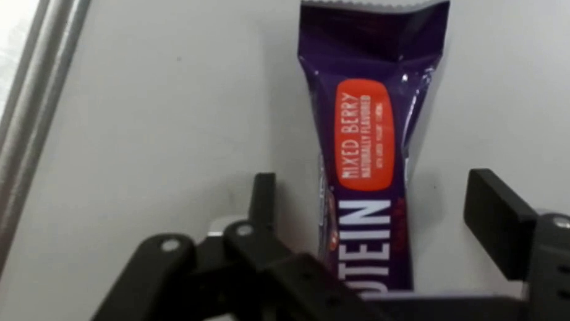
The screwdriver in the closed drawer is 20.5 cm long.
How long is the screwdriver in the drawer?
20.5 cm
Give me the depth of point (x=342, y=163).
Roughly 14.9 cm.
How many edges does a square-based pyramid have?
A square-based pyramid has eight edges.
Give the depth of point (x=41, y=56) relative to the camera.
About 15.4 cm from the camera.
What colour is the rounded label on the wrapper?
Orange-red
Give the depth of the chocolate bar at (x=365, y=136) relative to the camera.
It's roughly 14.8 cm from the lens.
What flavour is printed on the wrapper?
Mixed berry
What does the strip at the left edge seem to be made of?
Shiny metal
